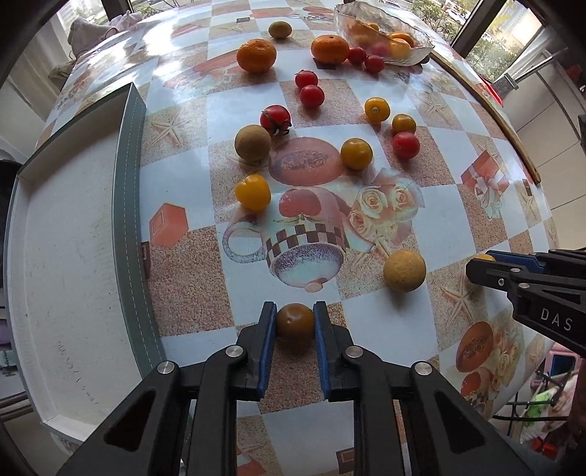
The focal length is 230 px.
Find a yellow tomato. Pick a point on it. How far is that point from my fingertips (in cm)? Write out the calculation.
Where the fingertips would meet: at (294, 309), depth ~ 13.1 cm
Yellow tomato: at (253, 192), depth ~ 12.7 cm
Ahead = object depth - fingertip depth = 12.7 - 13.1 = -0.4 cm
Right of the fingertips ~ -2.4 cm
Down from the fingertips ~ -6.8 cm
Total distance = sqrt(ahead**2 + right**2 + down**2) = sqrt((-0.4)**2 + (-2.4)**2 + (-6.8)**2) = 7.2 cm
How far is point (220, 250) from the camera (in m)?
0.14
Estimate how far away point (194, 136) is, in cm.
14.9
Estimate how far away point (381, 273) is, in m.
0.14
